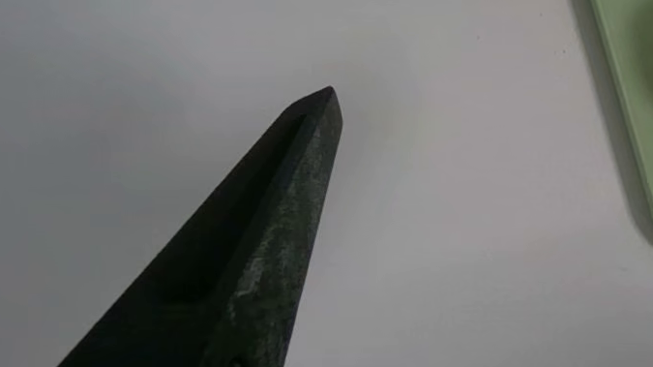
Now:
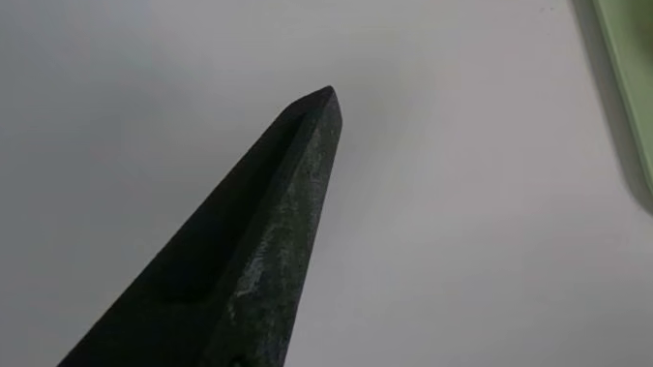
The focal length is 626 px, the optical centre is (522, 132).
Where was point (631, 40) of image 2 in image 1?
[639, 82]
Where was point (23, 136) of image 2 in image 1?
[65, 162]
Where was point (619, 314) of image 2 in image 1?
[625, 344]
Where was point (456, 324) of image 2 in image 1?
[468, 351]
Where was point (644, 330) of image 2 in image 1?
[649, 360]
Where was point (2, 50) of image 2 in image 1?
[50, 82]
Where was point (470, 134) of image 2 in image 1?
[485, 168]
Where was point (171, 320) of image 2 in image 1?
on the gripper
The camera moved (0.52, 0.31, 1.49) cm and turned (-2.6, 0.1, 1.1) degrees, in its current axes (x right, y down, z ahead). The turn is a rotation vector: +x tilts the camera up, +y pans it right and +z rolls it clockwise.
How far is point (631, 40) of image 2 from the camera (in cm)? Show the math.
Same point in image 1: (639, 82)
Lens distortion: small
With the camera's turn undone = (639, 82) rotated by (2.6, -0.1, -1.1) degrees = (637, 51)
Shift in y = 51 - 40 = 11 px
Pixels from centre = 51 - 132 = -81 px
Depth = (focal length × move down - pixels from centre × move ahead) / shift = (626 × 0.31 - (-81) × 1.49) / 11 = (194.06 - (-120.69)) / 11 = 314.75 / 11 = 28.6 cm
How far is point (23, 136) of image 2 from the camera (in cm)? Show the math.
Same point in image 1: (65, 162)
Lens distortion: too large to triangulate
Depth ≈ 24.3 cm
